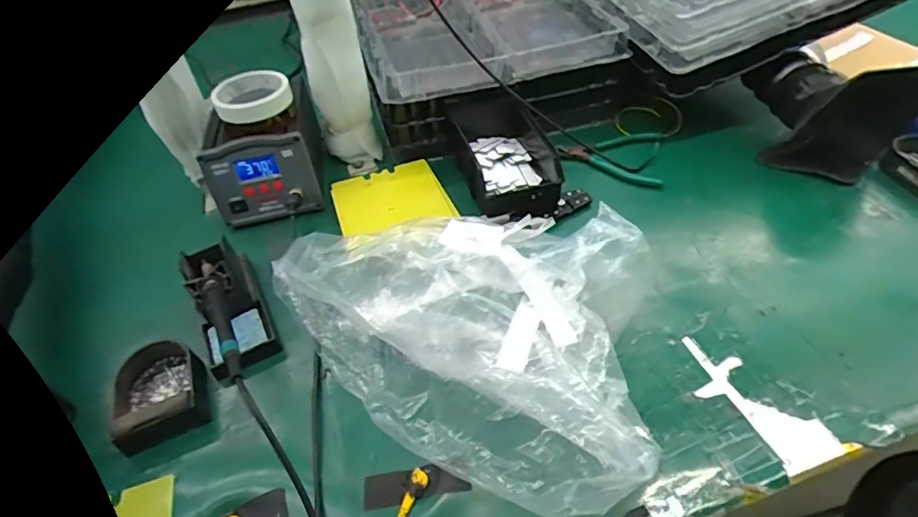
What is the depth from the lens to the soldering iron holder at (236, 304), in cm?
56.5
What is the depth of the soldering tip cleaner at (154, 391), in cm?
52.0
